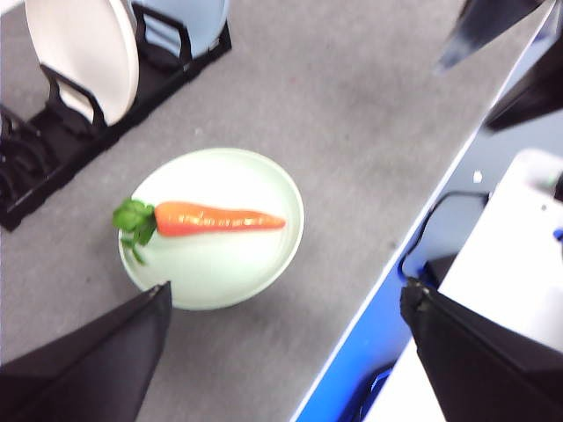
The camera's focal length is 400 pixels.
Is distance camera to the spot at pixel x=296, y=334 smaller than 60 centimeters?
Yes
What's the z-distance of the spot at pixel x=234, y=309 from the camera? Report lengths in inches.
It's 16.1 inches away.
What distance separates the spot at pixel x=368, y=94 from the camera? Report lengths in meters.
0.560 meters from the camera.
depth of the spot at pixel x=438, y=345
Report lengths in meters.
That's 0.107 meters.
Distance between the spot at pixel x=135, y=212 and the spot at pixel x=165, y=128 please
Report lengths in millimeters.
174 millimeters
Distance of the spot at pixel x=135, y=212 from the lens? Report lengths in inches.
The spot at pixel x=135, y=212 sits about 16.3 inches away.
